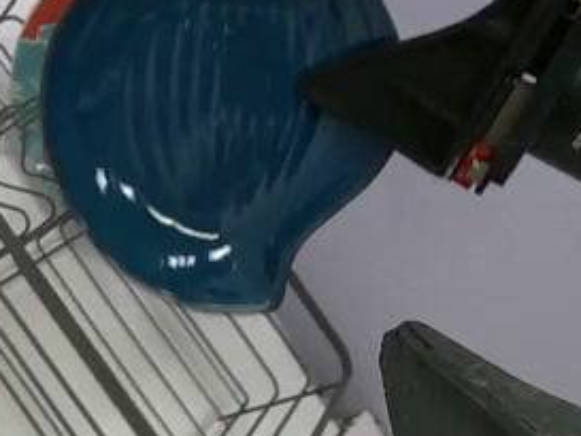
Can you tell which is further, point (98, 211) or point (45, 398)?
point (45, 398)

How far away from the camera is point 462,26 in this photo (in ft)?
1.156

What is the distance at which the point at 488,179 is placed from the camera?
13.98 inches

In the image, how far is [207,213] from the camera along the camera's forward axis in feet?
1.215

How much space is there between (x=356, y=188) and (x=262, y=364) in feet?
1.353

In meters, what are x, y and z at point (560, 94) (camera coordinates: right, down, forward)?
(0.102, -0.047, 0.335)

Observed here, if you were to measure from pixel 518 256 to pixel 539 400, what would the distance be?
0.718 metres

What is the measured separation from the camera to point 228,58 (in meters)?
0.367

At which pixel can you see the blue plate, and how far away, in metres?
(201, 124), 0.367 metres

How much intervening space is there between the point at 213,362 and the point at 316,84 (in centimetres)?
38.4

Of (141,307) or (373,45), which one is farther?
(141,307)

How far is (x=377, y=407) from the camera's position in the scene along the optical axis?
0.881 m

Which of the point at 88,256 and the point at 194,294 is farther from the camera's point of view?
the point at 88,256

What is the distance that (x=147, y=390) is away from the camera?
0.621m

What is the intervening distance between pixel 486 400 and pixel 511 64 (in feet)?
0.860

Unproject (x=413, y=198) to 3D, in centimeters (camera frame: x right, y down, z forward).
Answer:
(11.6, -1.8, 82.3)

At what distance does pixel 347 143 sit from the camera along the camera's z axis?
383mm

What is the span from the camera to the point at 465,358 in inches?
4.80
